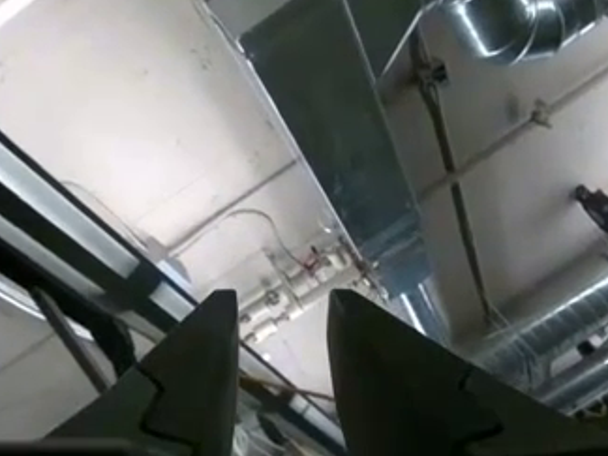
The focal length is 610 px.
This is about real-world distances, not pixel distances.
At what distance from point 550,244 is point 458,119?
5.893 feet

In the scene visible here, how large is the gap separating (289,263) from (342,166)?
0.90m

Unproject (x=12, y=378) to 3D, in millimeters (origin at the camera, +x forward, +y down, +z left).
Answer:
(3174, 820, 1592)

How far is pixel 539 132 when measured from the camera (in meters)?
3.45

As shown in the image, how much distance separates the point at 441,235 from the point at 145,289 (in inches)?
92.19

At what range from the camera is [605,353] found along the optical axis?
5.58 meters

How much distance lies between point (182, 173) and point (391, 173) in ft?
2.91

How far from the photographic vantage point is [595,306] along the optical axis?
499.0 centimetres

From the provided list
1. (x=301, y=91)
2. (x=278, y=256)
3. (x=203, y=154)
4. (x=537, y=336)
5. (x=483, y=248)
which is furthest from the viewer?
(x=537, y=336)

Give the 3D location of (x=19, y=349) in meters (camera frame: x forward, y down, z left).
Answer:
(3.049, 0.640, 1.489)

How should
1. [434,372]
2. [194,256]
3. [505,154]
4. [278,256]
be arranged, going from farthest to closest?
[505,154] → [278,256] → [194,256] → [434,372]

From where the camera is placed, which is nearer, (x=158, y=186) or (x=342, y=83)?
(x=342, y=83)

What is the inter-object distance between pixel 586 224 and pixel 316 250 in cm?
223.9

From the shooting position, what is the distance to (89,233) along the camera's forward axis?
1569 mm

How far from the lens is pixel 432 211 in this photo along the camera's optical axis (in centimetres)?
355.8

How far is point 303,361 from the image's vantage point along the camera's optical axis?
148.66 inches

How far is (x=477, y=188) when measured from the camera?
11.760 ft

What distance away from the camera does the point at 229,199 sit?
2.71 m

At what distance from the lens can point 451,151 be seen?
10.635ft

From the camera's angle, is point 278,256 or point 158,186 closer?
point 158,186

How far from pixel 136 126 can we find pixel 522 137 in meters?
2.15

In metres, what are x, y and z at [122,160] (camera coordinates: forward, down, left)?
(2.303, -0.263, 0.708)

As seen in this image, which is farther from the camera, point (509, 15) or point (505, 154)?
point (505, 154)
